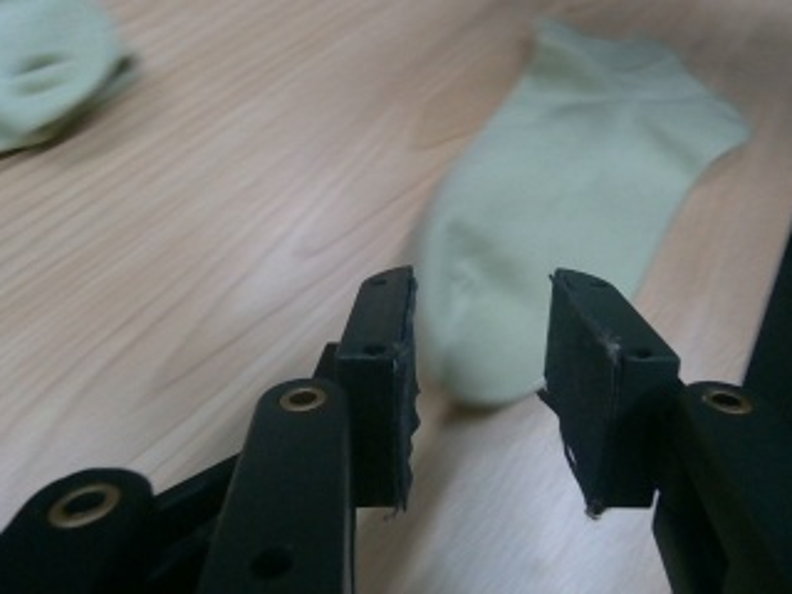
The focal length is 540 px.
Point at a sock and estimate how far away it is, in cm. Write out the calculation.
Position in the image: (570, 179)
Edges: (466, 155), (639, 280)
Size in the image = √((639 - 466)² + (280 - 155)²) = 213 px
Actual size ≈ 7.1 cm
Depth = focal length · actual size / size in the image = 540 · 7.1 / 213 = 18.0 cm
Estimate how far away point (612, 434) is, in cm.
7.6
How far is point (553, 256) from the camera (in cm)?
16.9
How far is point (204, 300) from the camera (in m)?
0.14
